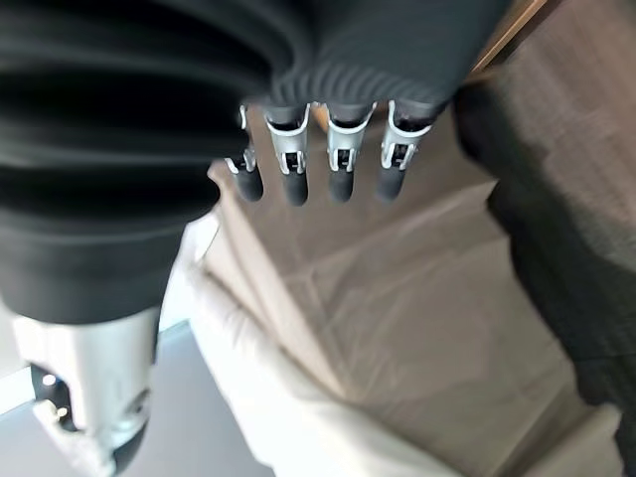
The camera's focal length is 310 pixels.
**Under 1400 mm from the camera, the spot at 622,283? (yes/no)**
yes

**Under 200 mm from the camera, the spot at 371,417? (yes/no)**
no

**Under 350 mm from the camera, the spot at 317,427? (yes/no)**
no

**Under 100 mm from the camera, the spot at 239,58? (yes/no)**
yes

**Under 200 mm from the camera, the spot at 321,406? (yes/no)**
no

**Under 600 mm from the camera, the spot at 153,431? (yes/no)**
no

